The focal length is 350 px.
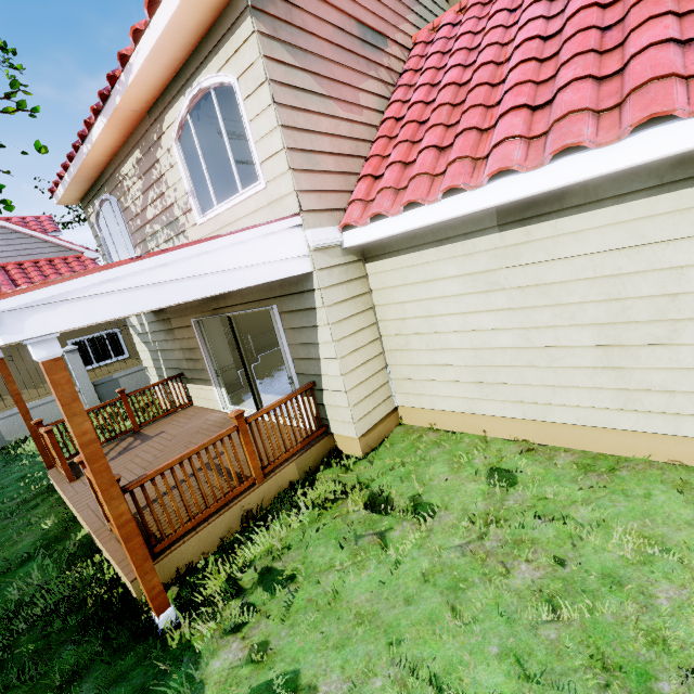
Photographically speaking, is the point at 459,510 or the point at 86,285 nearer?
the point at 86,285

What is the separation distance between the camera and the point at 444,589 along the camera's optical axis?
2971 millimetres

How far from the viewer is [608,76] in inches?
125

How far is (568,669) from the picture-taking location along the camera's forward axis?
2.25m

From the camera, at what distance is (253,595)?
3.36 m

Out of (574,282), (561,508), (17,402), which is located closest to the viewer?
(561,508)

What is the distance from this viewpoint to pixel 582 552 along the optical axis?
3.00 meters

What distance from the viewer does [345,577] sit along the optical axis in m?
3.29

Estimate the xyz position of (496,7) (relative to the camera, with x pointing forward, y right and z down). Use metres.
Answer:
(4.98, 2.14, -4.88)

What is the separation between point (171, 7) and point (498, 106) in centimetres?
395

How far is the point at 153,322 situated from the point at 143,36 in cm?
587

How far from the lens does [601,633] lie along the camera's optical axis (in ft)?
7.88

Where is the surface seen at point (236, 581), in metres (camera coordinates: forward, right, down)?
(3.57, -1.13, 2.41)

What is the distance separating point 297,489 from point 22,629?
3.09 meters

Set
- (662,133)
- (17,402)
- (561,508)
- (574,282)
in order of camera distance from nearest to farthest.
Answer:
1. (662,133)
2. (561,508)
3. (574,282)
4. (17,402)

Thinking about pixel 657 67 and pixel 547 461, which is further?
pixel 547 461

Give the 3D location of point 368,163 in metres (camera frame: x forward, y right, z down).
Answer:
(5.13, 0.31, -2.72)

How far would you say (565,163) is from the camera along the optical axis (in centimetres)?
309

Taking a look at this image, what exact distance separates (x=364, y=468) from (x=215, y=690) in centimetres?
278

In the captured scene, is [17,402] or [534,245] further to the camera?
[17,402]

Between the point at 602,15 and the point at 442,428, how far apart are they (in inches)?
206

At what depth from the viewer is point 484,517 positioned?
3613 millimetres

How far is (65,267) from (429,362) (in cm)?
1865
